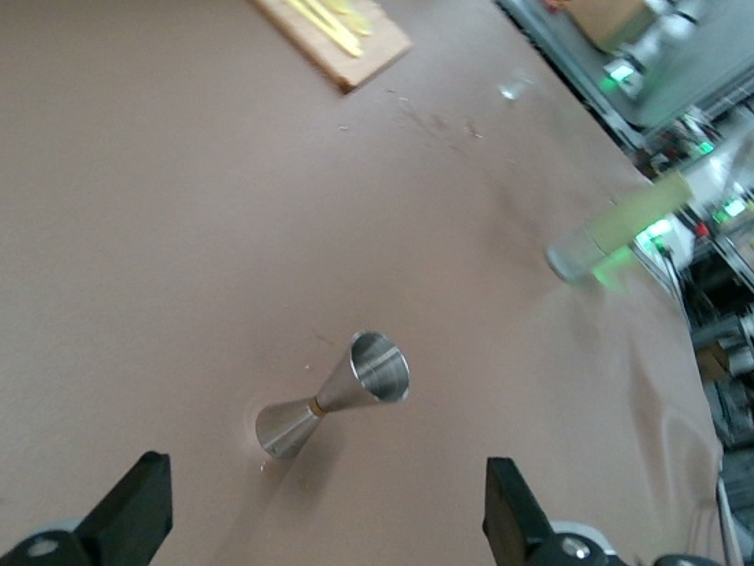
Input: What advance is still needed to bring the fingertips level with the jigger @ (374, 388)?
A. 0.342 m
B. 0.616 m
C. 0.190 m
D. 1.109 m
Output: C.
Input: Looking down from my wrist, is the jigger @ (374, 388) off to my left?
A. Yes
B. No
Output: B.
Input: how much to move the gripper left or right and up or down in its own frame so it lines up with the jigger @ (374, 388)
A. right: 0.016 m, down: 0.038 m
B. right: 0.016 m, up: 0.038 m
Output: A.
